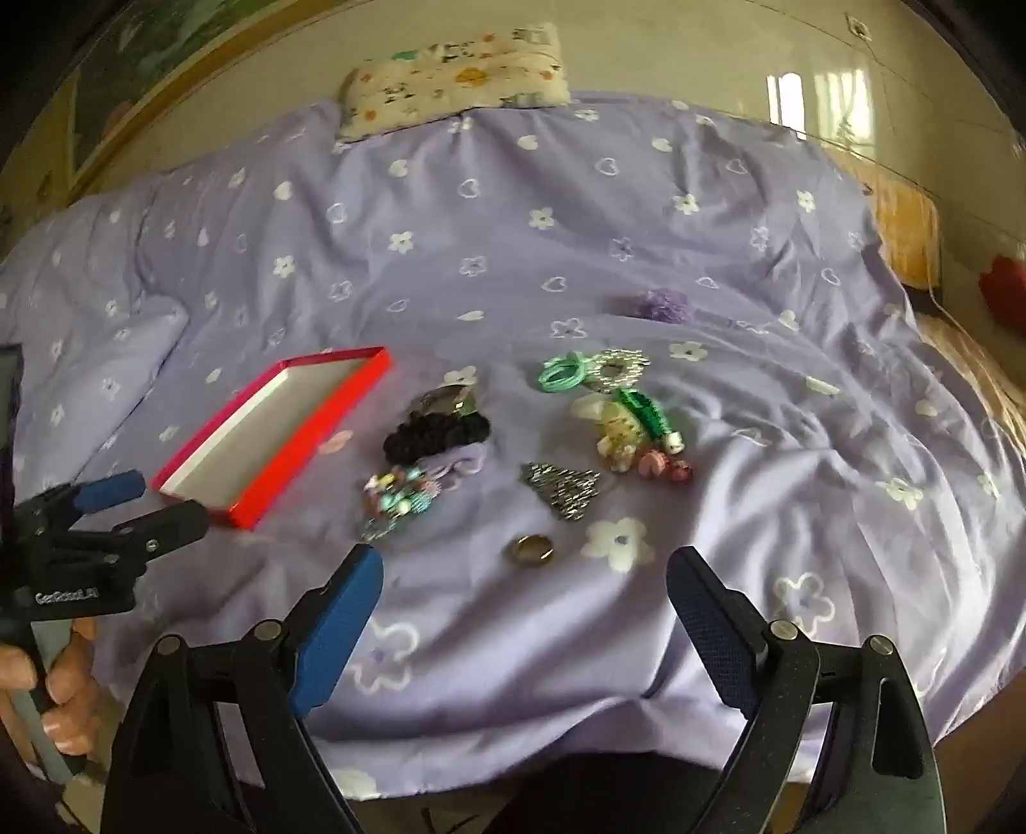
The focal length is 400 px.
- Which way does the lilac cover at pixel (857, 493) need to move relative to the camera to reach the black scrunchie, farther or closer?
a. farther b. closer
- a
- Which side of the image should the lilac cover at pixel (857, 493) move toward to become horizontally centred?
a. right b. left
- b
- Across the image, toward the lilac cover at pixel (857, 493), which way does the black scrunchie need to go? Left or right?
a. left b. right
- b
